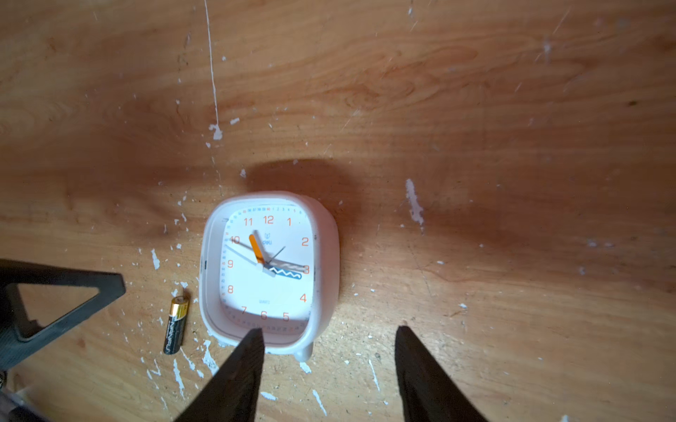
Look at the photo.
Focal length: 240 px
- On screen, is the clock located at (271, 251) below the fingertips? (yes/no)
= no
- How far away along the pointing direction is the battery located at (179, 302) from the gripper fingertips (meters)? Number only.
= 0.098
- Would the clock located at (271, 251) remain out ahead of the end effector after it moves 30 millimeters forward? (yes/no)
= yes
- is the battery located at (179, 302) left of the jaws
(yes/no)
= yes
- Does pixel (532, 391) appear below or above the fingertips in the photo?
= below
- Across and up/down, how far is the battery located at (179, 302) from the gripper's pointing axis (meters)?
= left 0.144; down 0.087
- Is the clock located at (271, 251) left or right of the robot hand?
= left
